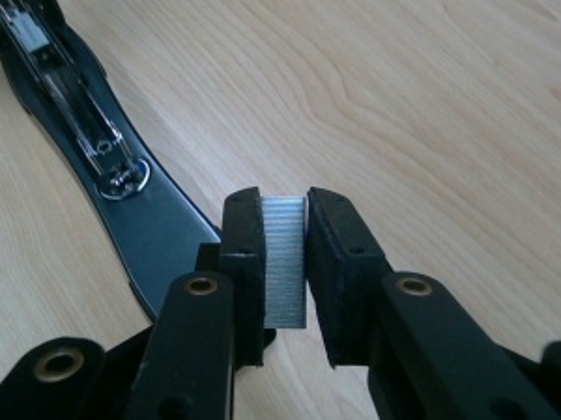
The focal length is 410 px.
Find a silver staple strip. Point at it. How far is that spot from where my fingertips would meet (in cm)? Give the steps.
Where the fingertips would meet: at (282, 219), depth ≈ 11.2 cm
Silver staple strip: at (281, 208), depth ≈ 10.8 cm
Forward = object depth - fingertip depth = 10.8 - 11.2 = -0.4 cm
Right of the fingertips ≈ 0.0 cm
Down from the fingertips ≈ -0.3 cm
Straight-line distance = sqrt(forward^2 + right^2 + down^2) = sqrt((-0.4)^2 + 0.0^2 + (-0.3)^2) = 0.5 cm
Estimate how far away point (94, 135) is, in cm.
19.1
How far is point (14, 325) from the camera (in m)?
0.197
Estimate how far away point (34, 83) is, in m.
0.235
